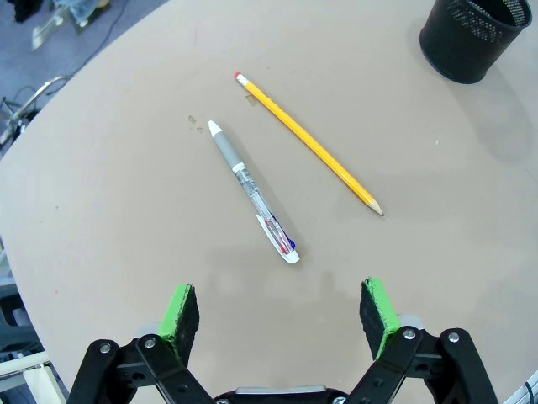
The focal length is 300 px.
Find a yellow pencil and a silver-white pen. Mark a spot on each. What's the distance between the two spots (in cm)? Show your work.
Yellow pencil: pixel (307, 143), depth ~ 24.6 cm
Silver-white pen: pixel (253, 192), depth ~ 24.7 cm
Difference in the image plane ~ 6.0 cm
Depth difference = 24.7 - 24.6 = 0.1 cm
Distance = sqrt(difference in the image plane**2 + depth difference**2) = sqrt(6.0**2 + 0.1**2) = 6.0 cm
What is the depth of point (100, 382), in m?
0.07
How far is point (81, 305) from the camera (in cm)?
26.9
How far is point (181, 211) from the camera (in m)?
0.26
